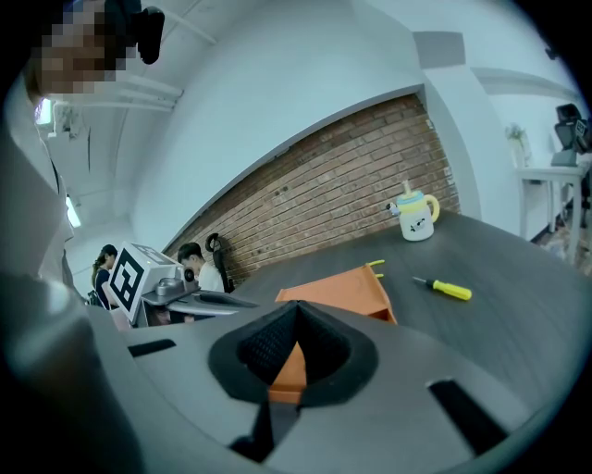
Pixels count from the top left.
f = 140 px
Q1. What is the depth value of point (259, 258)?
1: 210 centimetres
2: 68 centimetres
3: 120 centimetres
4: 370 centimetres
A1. 3

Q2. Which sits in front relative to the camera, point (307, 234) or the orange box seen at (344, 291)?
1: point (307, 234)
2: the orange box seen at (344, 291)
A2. 2

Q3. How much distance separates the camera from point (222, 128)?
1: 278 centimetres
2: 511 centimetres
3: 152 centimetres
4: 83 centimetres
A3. 4

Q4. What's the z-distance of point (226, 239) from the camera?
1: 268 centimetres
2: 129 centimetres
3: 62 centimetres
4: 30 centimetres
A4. 2

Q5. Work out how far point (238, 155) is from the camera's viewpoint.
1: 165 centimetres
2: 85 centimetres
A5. 2

